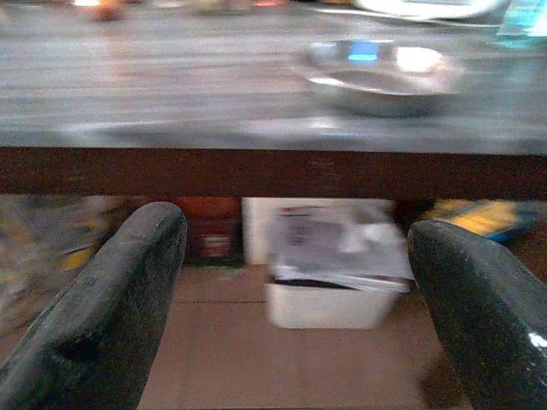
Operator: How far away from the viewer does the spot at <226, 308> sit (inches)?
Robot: Close to 37.5 inches.
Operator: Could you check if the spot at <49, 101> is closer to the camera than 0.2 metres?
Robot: no
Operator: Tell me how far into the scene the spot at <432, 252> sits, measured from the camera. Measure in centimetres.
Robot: I'd say 8.9 centimetres.
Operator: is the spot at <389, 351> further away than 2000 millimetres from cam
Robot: no
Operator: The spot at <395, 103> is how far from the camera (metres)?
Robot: 0.286 metres, roughly.
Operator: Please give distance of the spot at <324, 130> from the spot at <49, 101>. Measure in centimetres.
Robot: About 24.1 centimetres.
